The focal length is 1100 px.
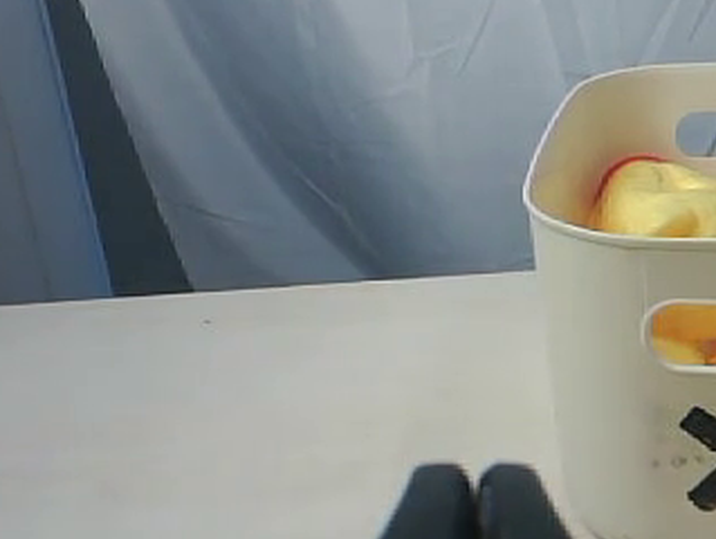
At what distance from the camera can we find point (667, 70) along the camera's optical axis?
22.56 inches

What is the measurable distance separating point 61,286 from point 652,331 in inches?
28.90

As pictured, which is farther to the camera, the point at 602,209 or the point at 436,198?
the point at 436,198

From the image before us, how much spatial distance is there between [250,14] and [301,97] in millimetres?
80

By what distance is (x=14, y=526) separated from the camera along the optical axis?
53.5 cm

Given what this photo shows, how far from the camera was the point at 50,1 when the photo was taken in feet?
3.297

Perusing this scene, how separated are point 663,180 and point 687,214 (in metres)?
0.041

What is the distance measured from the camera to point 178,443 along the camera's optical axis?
1.901 ft

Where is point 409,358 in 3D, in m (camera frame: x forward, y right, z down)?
(0.629, 0.029, 0.050)

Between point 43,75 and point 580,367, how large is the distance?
0.743 metres

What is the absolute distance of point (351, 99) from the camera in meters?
0.942

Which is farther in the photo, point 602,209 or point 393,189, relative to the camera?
point 393,189

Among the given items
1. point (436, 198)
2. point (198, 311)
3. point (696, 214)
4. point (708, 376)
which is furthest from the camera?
point (436, 198)

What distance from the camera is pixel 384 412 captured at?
22.83 inches

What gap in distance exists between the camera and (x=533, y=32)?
883 millimetres

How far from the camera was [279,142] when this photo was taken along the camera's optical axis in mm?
977

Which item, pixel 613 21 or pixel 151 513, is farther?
pixel 613 21

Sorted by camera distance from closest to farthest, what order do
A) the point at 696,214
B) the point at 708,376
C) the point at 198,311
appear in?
the point at 708,376 → the point at 696,214 → the point at 198,311

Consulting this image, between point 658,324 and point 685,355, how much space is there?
0.018 metres

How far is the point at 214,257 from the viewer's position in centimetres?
104.1

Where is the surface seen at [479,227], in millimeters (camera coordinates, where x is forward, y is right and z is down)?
(958, 106, -36)

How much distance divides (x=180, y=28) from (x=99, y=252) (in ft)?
0.815

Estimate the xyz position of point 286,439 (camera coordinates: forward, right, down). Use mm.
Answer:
(569, -36, 86)
